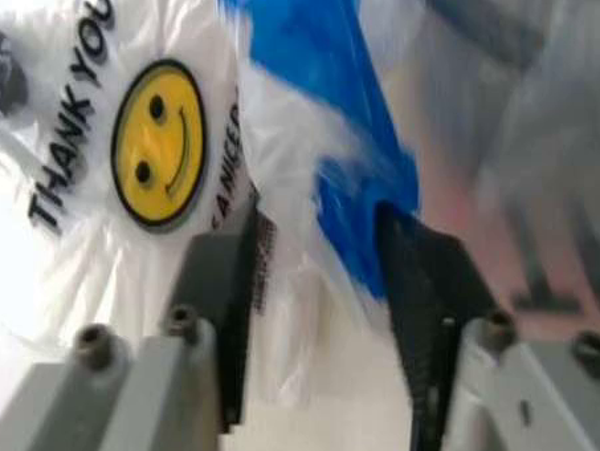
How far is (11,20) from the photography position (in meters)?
0.37

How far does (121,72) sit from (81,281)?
154mm

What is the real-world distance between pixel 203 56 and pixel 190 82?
0.080ft

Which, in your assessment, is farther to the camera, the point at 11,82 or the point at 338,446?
the point at 338,446

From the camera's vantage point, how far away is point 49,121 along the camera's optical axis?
37.3 cm

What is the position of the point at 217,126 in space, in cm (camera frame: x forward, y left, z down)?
(44.4, 8.6, -7.7)

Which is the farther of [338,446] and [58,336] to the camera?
[338,446]

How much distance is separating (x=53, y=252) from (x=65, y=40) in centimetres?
14.7

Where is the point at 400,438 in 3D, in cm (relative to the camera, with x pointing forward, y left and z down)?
(54.8, -12.8, 20.3)

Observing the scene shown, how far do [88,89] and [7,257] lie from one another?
13.3 cm

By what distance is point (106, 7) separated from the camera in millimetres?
392

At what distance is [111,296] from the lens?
369 millimetres

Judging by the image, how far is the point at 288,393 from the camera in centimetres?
42.7

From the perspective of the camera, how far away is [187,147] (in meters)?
0.42

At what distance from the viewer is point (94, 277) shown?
364 mm

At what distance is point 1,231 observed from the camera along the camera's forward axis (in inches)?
13.50

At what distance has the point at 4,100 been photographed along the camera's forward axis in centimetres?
35.0

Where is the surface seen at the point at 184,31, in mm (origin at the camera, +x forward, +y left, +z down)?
(424, 115, -145)

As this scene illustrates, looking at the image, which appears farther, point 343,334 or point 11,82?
point 343,334

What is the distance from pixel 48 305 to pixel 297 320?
0.757ft

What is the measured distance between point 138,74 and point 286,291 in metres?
0.22
